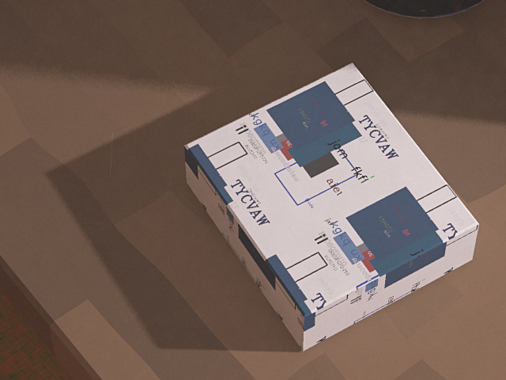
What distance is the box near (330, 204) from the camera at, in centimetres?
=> 62.8
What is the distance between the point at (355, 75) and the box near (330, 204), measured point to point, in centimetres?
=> 5.8
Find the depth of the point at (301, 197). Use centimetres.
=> 63.0
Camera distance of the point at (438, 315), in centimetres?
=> 63.4
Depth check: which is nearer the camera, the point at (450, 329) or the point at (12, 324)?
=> point at (450, 329)
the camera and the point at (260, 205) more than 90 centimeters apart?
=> No.
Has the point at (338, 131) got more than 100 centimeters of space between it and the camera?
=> No.
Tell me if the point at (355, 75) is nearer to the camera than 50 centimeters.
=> No.
